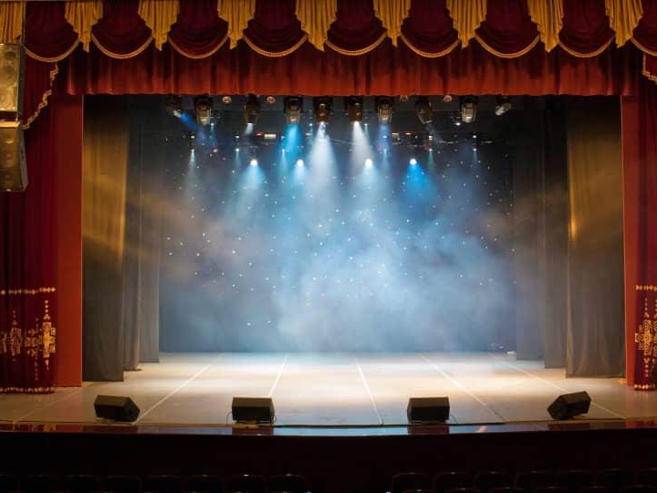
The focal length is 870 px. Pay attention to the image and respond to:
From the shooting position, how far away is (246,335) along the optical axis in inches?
583

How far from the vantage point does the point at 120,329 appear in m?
10.8

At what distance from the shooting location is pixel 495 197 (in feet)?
48.4

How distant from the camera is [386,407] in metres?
8.48

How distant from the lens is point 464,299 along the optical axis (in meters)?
14.8

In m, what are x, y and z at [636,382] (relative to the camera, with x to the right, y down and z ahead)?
(3.45, 1.53, 9.67)

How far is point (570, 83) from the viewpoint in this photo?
9615mm

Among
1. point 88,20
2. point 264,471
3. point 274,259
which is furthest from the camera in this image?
point 274,259

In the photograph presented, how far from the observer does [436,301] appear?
1481cm

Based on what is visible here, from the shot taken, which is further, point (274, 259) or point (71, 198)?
point (274, 259)

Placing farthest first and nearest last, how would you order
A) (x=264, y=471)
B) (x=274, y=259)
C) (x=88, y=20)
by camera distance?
(x=274, y=259)
(x=88, y=20)
(x=264, y=471)

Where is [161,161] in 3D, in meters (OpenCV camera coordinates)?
(-2.64, -1.35, 13.76)

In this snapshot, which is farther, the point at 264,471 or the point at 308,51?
the point at 308,51

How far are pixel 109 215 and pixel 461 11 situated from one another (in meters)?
4.99

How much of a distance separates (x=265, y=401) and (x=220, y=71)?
406 centimetres

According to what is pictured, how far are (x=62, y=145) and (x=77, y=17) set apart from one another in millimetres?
1569

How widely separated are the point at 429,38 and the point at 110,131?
168 inches

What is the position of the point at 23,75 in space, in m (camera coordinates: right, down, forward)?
(-3.06, -1.72, 8.77)

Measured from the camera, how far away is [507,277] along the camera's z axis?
14.7m

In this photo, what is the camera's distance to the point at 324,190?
14.8 meters

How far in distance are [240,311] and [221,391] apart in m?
5.07

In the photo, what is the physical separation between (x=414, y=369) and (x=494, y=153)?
4.52 m
